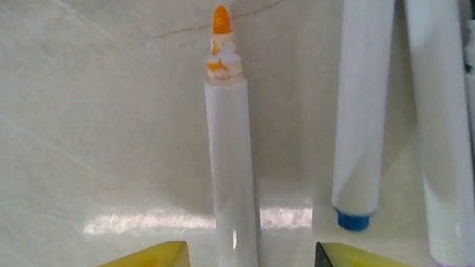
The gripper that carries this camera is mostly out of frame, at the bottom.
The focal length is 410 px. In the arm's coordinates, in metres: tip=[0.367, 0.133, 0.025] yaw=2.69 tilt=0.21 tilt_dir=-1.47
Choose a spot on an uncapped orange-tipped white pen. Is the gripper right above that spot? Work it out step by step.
Uncapped orange-tipped white pen: pixel (232, 212)
Where the gripper would land: (257, 235)
Gap right in the picture ≈ -0.006 m
Gap up in the picture ≈ 0.006 m
Picture right, in the arm's axes = (cos(yaw), sin(yaw)) = (cos(2.69), sin(2.69)) = (-0.900, 0.436)
Picture up, in the arm's axes = (-sin(yaw), cos(yaw)) = (-0.436, -0.900)
Move = gap right × picture right + gap up × picture up = -0.006 × (-0.900, 0.436) + 0.006 × (-0.436, -0.900) = (0.003, -0.008) m
Goal = tip + move = (0.367, 0.133) + (0.003, -0.008) = (0.370, 0.125) m
Length of the move = √(0.003² + (-0.008)²) = 0.009 m
Lined up (within 0.02 m)? 0.009 < 0.02, so yes
